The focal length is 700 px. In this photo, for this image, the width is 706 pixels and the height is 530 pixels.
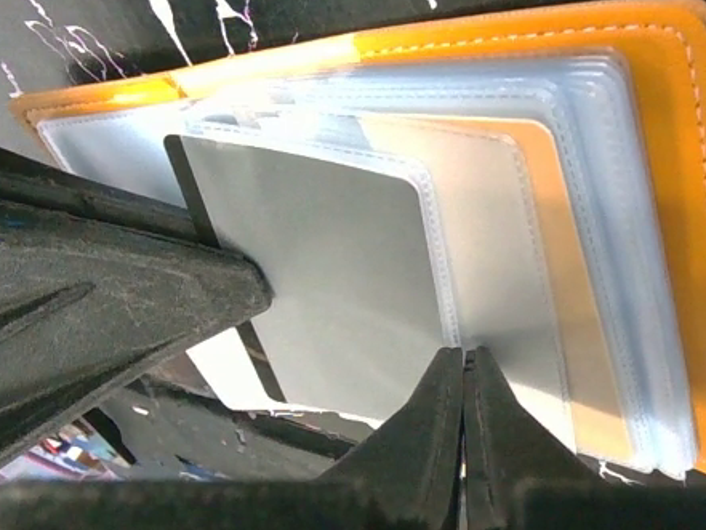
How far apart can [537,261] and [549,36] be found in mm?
37

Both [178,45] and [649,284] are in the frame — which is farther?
[178,45]

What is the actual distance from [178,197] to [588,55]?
0.097 m

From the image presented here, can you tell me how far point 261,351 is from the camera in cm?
17.9

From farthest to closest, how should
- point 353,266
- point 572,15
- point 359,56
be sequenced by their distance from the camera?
point 353,266 → point 359,56 → point 572,15

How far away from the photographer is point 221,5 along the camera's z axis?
13.0 centimetres

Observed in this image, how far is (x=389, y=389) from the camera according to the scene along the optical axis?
0.165m

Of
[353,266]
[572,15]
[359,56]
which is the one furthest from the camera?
[353,266]

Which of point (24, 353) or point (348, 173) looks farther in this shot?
point (24, 353)

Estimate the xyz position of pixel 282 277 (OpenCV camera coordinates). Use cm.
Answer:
(-1.5, 0.3, 15.6)

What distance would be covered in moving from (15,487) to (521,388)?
11.3 centimetres

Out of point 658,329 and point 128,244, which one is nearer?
point 658,329

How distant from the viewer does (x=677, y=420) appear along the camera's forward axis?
122mm

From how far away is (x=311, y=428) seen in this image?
0.861 feet

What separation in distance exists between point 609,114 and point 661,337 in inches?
1.70

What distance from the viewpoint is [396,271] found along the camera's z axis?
135mm

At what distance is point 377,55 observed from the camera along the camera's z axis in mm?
113

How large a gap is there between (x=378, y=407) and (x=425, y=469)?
0.091m

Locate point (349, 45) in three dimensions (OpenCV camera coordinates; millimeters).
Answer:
(0, -36, 116)

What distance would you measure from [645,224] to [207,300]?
0.312 feet

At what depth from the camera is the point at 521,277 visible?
0.382 feet

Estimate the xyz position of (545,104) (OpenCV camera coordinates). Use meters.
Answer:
(0.026, -0.022, 0.091)

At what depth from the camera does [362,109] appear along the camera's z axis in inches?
4.47
